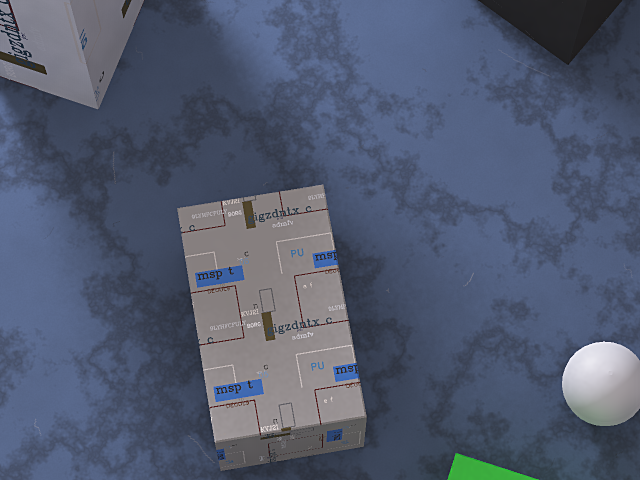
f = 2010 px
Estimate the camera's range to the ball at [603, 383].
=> 39.3 inches
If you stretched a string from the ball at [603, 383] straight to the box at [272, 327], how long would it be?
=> 6.6 inches
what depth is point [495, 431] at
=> 40.7 inches
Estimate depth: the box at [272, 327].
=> 38.7 inches
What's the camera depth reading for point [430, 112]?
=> 42.9 inches
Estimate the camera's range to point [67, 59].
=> 40.8 inches
